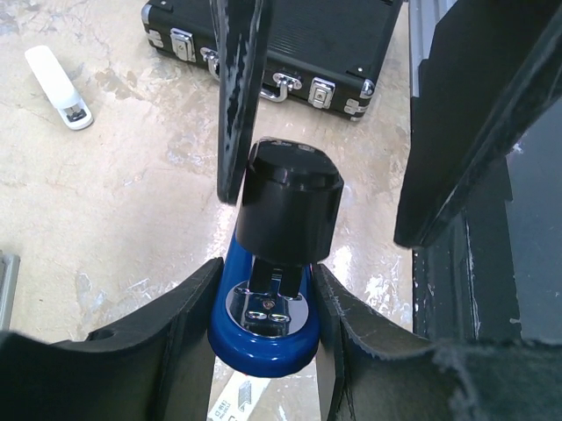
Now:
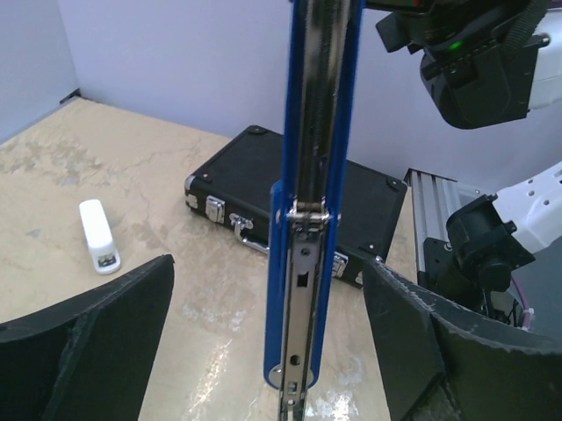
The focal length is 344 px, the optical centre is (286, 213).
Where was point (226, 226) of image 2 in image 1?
[200, 66]
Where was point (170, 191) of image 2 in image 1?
[130, 31]
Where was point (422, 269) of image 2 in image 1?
[416, 95]
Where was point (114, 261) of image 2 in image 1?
[84, 115]
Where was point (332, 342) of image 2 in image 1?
hidden
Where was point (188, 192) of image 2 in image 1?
[148, 27]
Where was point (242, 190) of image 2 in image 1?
[210, 18]
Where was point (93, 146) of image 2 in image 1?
out of view
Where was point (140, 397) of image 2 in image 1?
on the gripper
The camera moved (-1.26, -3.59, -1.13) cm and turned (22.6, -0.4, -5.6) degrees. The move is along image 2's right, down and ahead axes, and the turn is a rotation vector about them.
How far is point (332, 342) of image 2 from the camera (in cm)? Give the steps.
Match in image 1: hidden, so can't triangulate
Depth ≈ 40.6 cm
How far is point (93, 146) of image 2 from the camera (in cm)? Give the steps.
Match in image 1: out of view, so can't triangulate
Depth ≈ 59.8 cm
